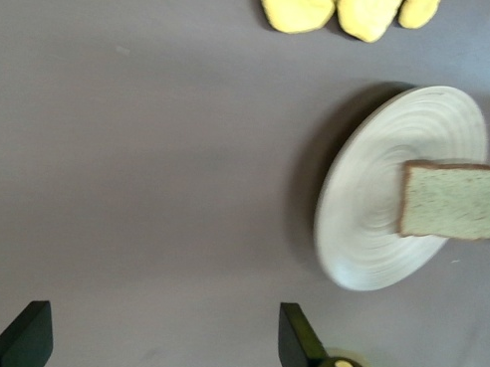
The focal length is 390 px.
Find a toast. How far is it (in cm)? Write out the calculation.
Location: (453, 200)
Endpoints: (451, 238), (455, 164)
Size in pixels = √((455 - 451)² + (238 - 164)²) = 74 px
Real size ≈ 10.1 cm
Distance = focal length × real size / size in pixels = 390 × 10.1 / 74 = 53.2 cm
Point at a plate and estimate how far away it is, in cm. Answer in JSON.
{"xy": [366, 225], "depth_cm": 54.7}
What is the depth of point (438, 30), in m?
0.484
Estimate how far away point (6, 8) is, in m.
0.295
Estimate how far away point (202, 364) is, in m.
0.536
